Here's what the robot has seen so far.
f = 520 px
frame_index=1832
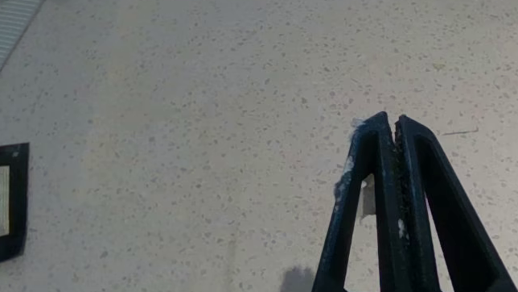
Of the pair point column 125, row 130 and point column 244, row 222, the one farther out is point column 125, row 130.
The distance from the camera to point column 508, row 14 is 40.4cm.
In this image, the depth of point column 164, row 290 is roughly 35.0cm.
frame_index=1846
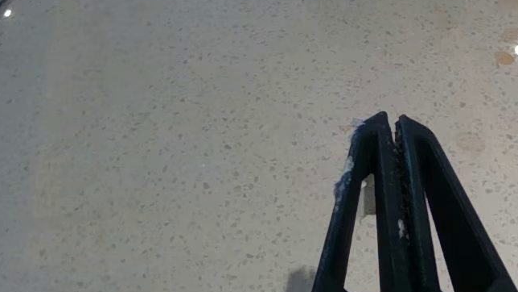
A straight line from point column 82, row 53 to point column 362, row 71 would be 23.6cm long.
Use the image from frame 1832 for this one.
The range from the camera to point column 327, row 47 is 42.1cm.
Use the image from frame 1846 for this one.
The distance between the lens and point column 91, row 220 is 38.5cm.
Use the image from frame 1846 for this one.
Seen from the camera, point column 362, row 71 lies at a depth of 40.2cm.
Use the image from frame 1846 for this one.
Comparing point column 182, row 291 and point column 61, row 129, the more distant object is point column 61, row 129.
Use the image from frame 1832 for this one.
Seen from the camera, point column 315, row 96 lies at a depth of 40.0cm.
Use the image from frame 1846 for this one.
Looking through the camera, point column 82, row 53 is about 46.6cm away.
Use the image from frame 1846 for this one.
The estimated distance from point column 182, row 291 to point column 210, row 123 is 12.7cm.
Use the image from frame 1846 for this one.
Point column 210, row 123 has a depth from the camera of 40.6cm.
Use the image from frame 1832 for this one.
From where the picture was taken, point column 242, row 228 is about 36.0cm away.
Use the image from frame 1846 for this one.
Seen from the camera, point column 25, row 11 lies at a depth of 50.5cm.
